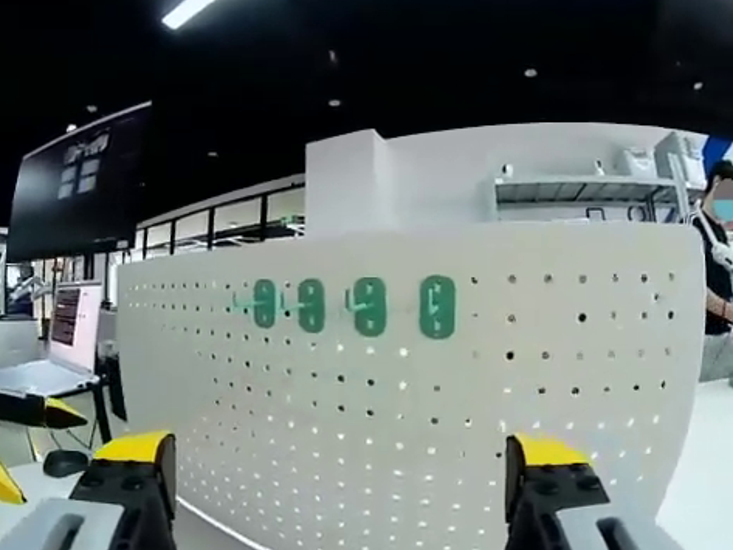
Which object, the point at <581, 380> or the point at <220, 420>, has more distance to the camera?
point at <220, 420>
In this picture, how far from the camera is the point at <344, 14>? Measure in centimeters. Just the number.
168.6
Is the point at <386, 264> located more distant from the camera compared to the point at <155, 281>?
no
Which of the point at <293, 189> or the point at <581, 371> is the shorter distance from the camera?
point at <581, 371>
